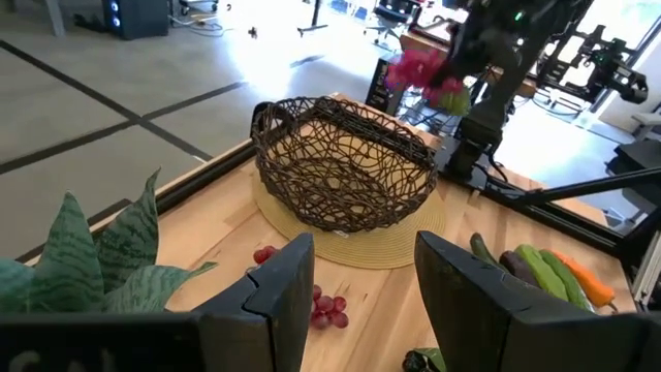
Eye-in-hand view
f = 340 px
the green leaf at (127,242) along-axis offset from the gripper tips ... 0.111m.
sideways offset of the green leaf at (127,242) from fingertips ... 0.156m to the left.
